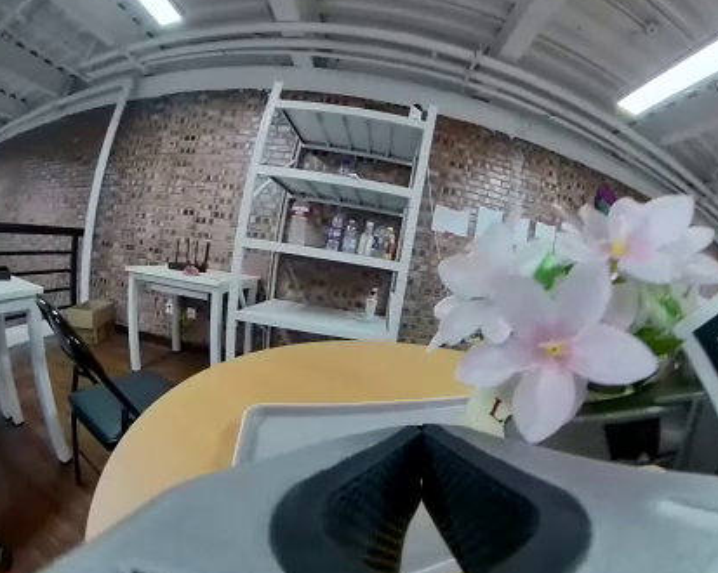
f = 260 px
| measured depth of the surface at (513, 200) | 2.03 m. |
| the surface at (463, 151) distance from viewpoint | 2.04 m. |
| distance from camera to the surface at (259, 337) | 2.25 m. |
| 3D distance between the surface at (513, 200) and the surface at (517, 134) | 0.68 m. |
